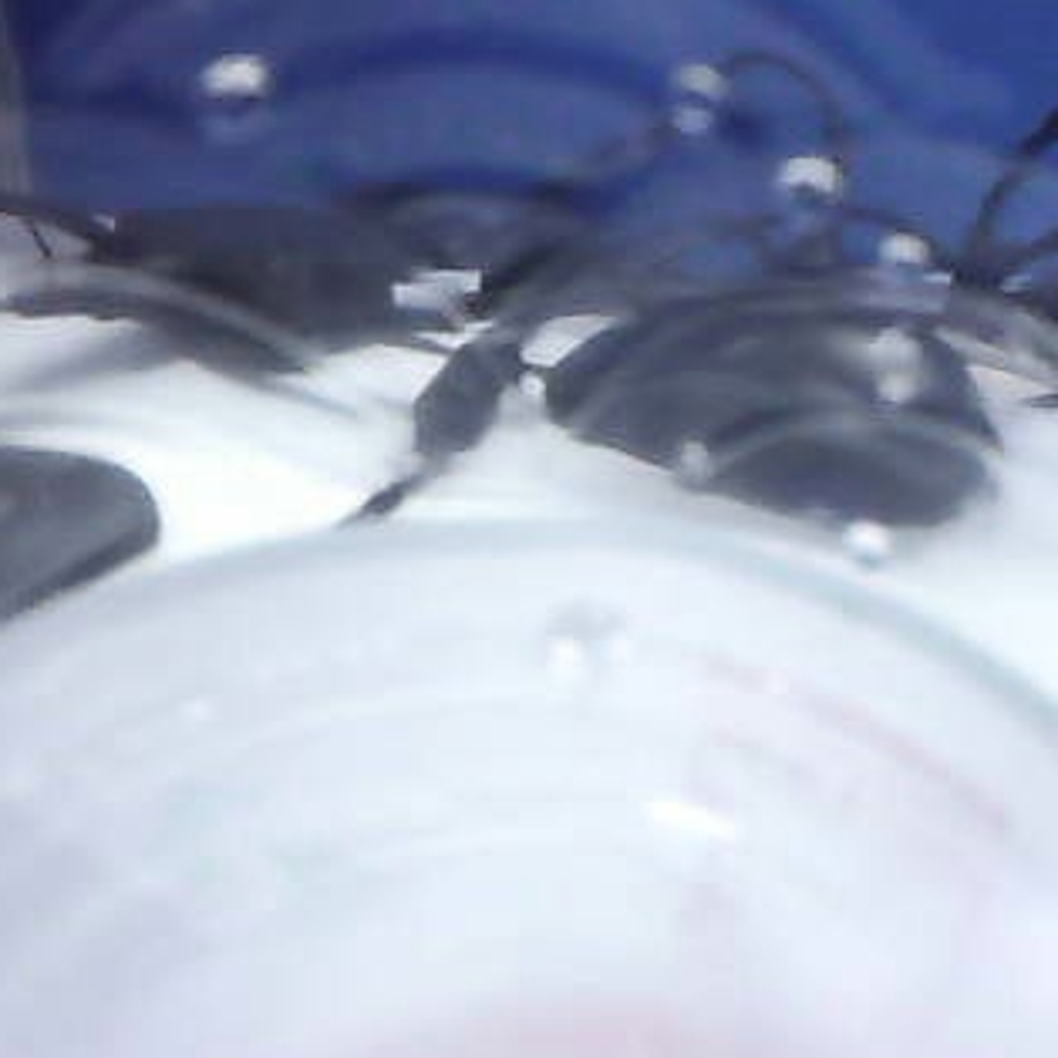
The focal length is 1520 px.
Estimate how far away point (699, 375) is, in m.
0.338
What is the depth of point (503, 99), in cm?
58.4
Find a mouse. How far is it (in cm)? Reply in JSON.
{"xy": [817, 416], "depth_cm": 33.0}
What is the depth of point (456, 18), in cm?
57.7
